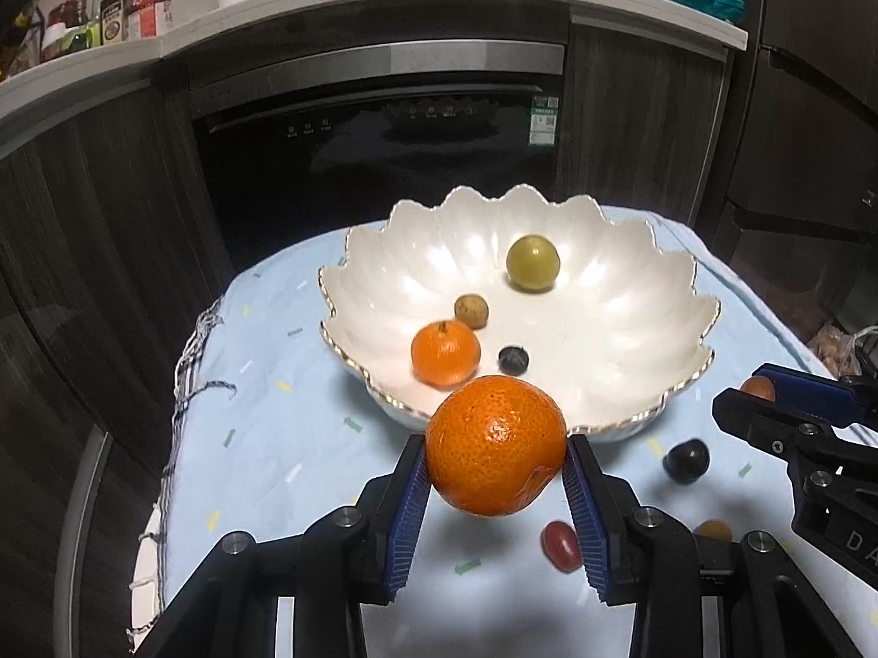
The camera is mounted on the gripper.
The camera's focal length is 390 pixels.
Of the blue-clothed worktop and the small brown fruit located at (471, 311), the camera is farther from the small brown fruit.
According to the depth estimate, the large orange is 3.8 in from the camera.
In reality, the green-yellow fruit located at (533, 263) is 1.8 in wide.
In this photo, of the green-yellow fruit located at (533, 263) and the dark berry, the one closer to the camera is the dark berry.
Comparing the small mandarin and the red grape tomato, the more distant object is the small mandarin.
